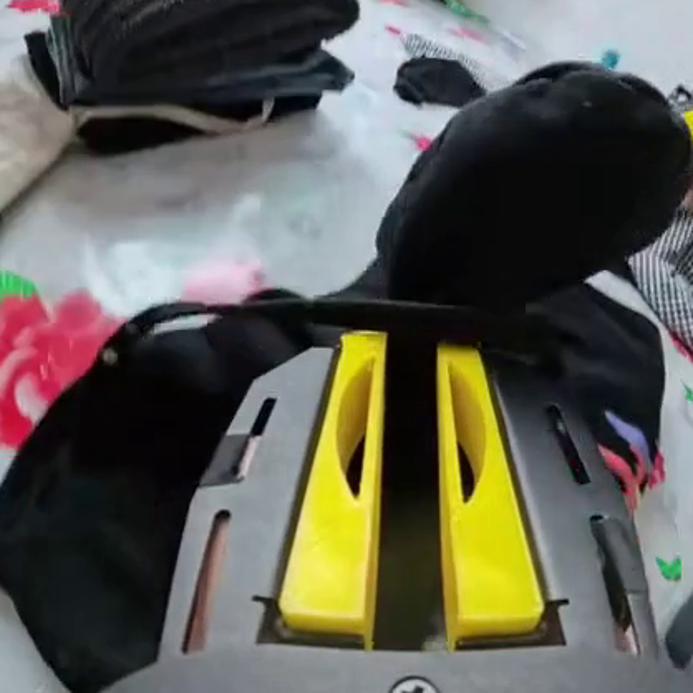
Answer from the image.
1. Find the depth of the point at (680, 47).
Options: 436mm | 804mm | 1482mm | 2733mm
1482mm
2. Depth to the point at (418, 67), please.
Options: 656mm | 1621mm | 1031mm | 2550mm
1031mm
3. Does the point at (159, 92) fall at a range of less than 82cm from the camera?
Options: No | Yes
Yes
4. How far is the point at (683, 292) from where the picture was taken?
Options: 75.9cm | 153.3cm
75.9cm
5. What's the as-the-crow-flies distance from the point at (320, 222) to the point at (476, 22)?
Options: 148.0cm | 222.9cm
222.9cm
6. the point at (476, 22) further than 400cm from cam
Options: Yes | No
No
